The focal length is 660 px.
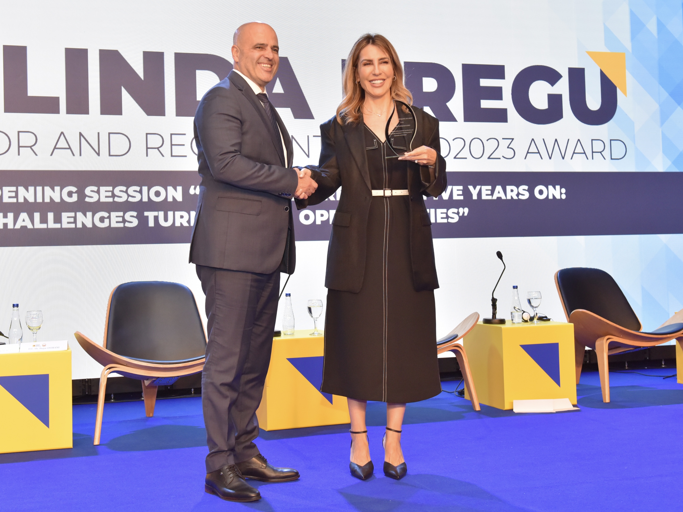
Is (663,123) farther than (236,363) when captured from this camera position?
Yes

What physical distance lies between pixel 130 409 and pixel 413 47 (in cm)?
358

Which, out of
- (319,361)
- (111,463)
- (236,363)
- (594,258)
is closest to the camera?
(236,363)

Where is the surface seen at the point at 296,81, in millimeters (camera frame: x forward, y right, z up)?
(5264, -362, 1390)

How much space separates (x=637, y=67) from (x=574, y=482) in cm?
457

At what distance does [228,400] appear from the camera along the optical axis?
251cm

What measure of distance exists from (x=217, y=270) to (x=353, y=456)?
3.20ft

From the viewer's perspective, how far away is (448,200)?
5.46 metres

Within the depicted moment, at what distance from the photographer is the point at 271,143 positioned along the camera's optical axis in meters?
2.65

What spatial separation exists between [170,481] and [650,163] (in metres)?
5.01

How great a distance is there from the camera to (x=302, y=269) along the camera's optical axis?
519 cm

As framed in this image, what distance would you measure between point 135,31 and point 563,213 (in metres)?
3.76

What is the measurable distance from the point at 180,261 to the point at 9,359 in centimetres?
178

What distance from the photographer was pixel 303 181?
2563 mm

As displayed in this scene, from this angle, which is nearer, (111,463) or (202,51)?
(111,463)

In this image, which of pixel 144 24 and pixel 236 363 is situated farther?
pixel 144 24

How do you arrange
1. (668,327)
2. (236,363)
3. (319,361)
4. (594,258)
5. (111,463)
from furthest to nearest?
(594,258), (668,327), (319,361), (111,463), (236,363)

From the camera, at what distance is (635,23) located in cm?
593

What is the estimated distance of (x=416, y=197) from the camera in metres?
2.77

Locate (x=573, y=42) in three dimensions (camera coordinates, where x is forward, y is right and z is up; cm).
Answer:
(581, 204, 188)

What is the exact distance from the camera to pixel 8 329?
4.65 metres

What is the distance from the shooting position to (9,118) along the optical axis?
470 centimetres

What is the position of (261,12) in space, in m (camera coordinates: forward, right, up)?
(5.21, -0.63, 1.92)
